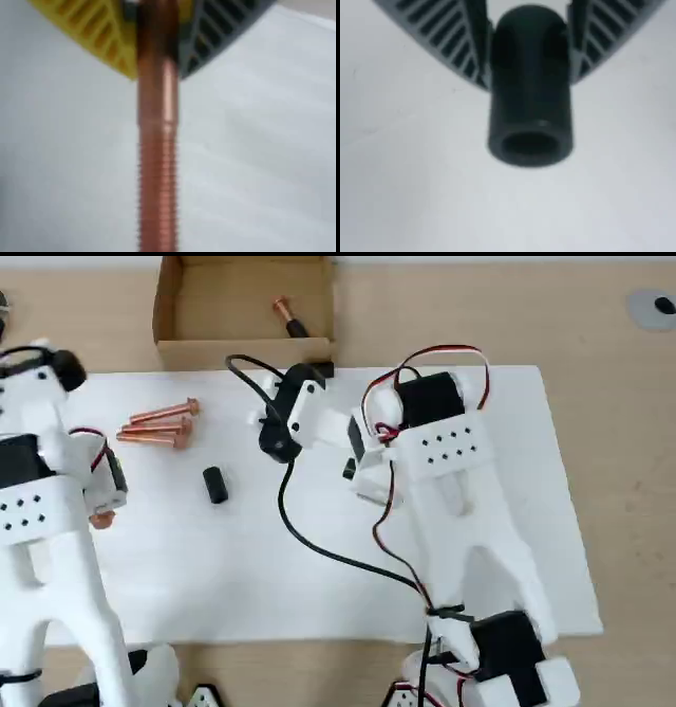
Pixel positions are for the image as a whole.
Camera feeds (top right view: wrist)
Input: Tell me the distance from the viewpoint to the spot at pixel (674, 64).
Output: 234 mm.
